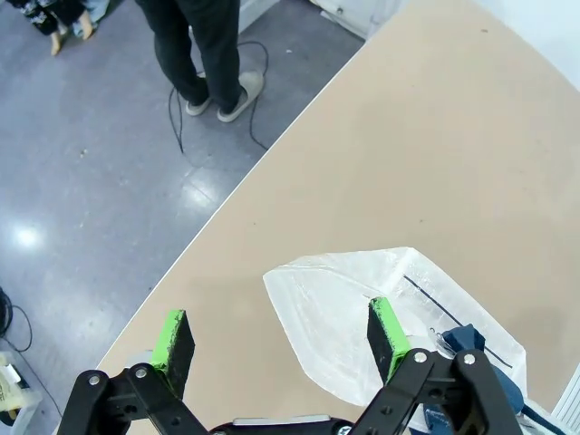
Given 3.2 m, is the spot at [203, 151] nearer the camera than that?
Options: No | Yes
Yes
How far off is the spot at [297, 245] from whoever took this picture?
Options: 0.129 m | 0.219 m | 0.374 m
0.374 m
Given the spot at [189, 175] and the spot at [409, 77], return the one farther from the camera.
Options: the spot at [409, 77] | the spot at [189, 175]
the spot at [189, 175]
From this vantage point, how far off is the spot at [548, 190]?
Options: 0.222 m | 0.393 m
0.393 m
